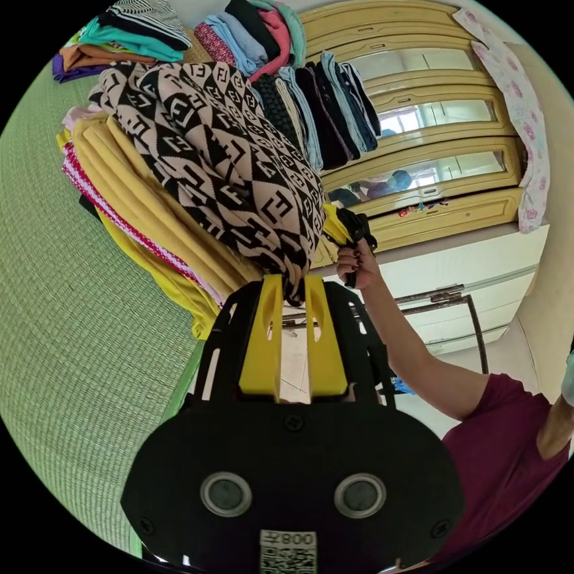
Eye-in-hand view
Between pixel (314, 161) and pixel (332, 349), the lens is nearest to pixel (332, 349).
Measured from the camera, the farther of pixel (244, 358) and pixel (318, 417) is pixel (244, 358).
In the real scene, pixel (245, 342) and pixel (318, 417) are separated by 0.04 meters, point to point.
distance from pixel (332, 349) to pixel (314, 161) is roughly 0.86 meters
As far as I can tell, pixel (259, 337) is 0.08 meters from the camera.
